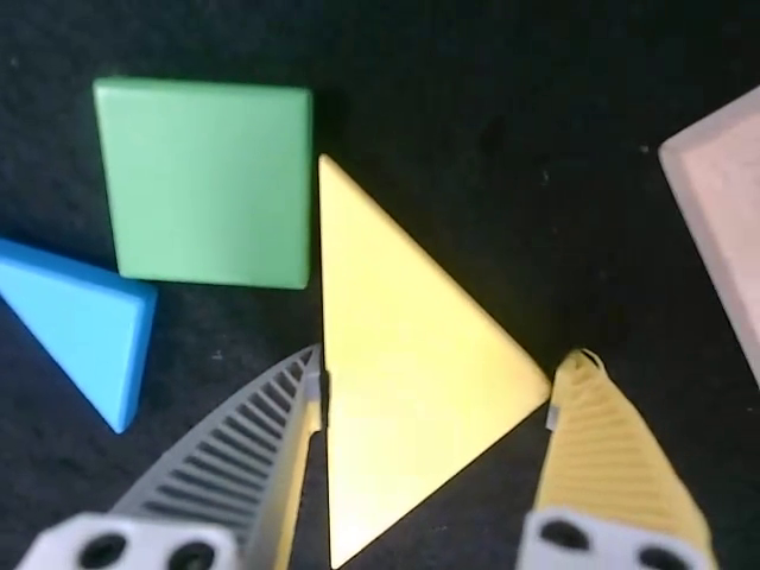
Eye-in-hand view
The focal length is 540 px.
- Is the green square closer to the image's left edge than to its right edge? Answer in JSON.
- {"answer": "yes"}
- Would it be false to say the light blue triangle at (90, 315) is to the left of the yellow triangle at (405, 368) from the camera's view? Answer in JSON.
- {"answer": "no"}
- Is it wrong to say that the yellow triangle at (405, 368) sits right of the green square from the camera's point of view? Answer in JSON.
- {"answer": "no"}
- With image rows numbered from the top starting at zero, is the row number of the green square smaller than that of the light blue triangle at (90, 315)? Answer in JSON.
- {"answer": "yes"}
